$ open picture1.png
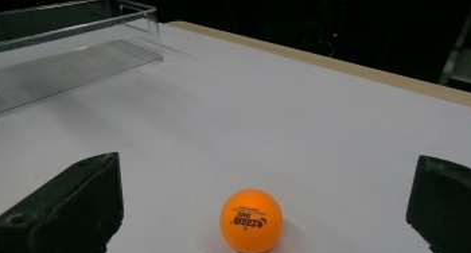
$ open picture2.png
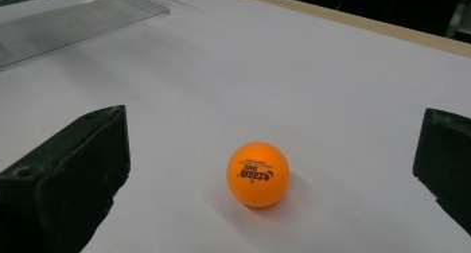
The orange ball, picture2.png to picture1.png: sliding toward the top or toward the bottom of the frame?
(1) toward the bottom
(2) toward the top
1
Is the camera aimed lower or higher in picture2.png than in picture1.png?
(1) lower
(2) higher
1
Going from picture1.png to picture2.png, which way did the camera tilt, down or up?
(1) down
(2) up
1
